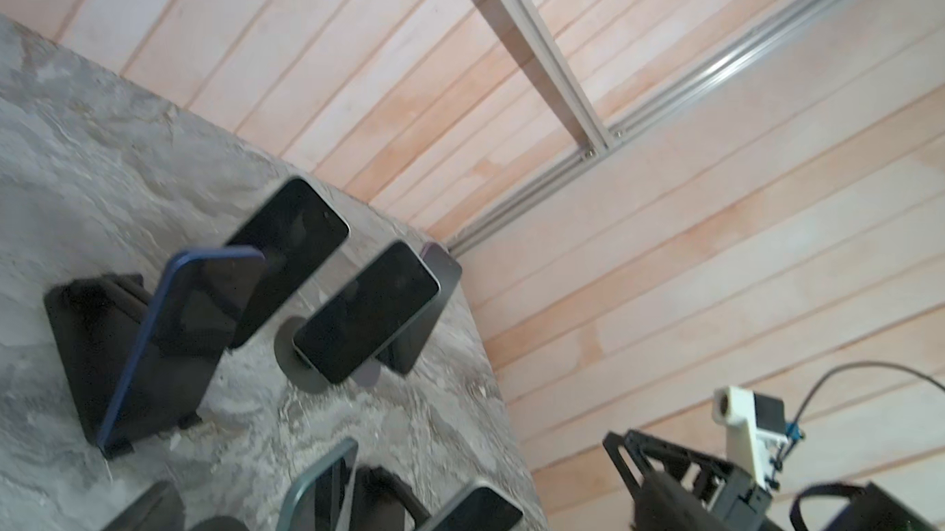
- To carry something from the dark phone near <391, 289> over to the blue-edged phone near <209, 278>, which direction in the camera image does the arm travel, left or right?
- left
- If the left and right halves of the photo were swapped, would the blue-edged phone near <209, 278> end up in the right half?
- yes
